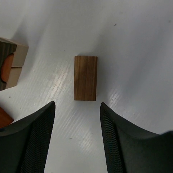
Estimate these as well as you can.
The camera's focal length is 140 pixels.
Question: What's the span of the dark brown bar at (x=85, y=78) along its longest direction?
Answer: ~0.059 m

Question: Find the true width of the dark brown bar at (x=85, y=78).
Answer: ~0.030 m

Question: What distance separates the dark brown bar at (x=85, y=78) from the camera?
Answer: ~0.186 m

